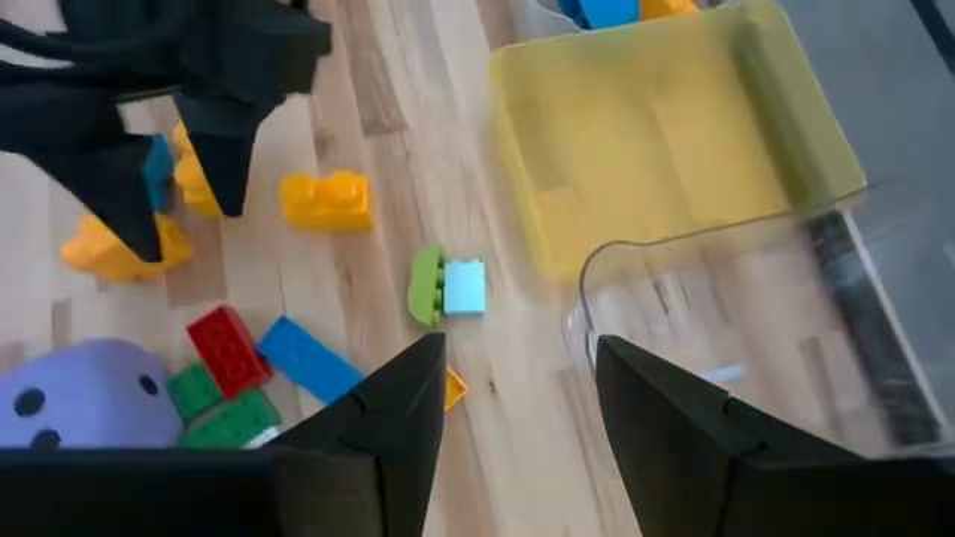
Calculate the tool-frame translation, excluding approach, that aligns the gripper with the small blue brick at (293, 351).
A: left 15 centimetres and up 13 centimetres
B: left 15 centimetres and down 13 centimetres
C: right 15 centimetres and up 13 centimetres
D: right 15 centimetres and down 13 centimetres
B
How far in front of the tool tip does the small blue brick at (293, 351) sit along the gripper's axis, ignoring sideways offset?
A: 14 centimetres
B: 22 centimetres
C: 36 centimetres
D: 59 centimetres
B
